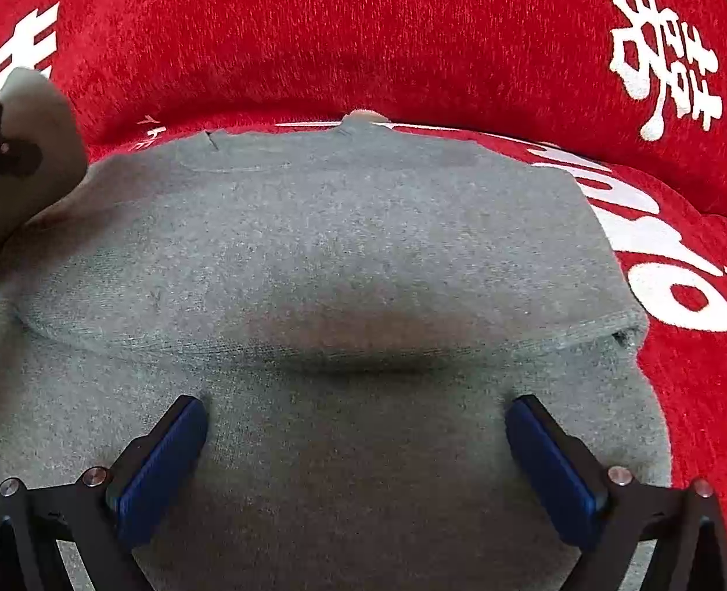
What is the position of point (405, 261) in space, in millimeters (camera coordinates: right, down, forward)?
(18, -15, 151)

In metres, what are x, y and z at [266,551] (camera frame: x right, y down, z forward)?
(-0.027, 0.073, 0.080)

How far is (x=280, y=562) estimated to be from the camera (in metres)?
0.078

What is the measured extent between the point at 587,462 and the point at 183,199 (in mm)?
239

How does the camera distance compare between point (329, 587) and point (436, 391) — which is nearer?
point (329, 587)

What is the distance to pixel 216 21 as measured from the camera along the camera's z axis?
0.233 meters

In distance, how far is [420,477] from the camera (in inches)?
3.75

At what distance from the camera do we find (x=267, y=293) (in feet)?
0.460

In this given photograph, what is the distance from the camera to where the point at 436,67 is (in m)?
0.254

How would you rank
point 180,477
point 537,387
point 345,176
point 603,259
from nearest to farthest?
1. point 180,477
2. point 537,387
3. point 603,259
4. point 345,176

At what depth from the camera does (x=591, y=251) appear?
0.150 meters

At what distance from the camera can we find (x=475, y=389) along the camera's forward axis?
0.114m

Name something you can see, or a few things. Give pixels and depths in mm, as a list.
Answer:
- grey sweater [306,251]: 157 mm

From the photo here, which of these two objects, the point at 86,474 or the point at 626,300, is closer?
the point at 86,474

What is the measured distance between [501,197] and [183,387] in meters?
0.182

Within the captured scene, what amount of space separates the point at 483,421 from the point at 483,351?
23 millimetres

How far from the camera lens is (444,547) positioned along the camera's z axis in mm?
81

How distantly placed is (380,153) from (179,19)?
9.73 inches
